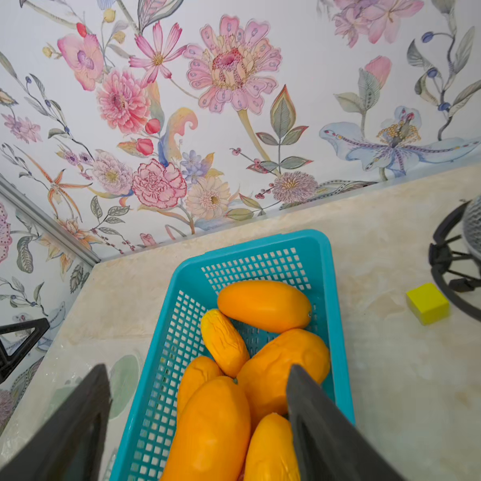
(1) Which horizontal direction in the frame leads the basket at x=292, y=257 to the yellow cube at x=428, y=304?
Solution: right
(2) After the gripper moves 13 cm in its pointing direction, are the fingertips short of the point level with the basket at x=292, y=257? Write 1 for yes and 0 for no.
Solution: 1
